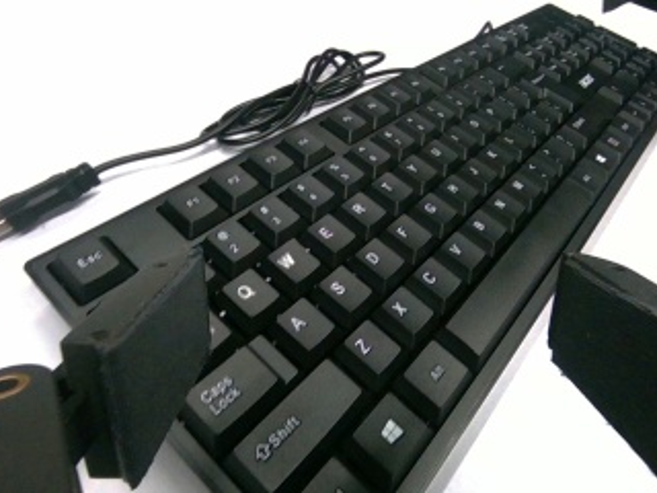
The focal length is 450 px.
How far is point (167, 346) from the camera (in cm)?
7.4
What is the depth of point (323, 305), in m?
0.15
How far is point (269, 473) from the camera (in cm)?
10.9
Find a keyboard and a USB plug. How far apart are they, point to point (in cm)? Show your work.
Keyboard: pixel (384, 226), depth ≈ 17.5 cm
USB plug: pixel (31, 206), depth ≈ 15.9 cm
Offset in the image plane ≈ 12.9 cm
Depth offset = 17.5 − 15.9 = 1.6 cm
Distance = √(offset in the image plane² + depth offset²) = √(12.9² + 1.6²) = 13.0 cm
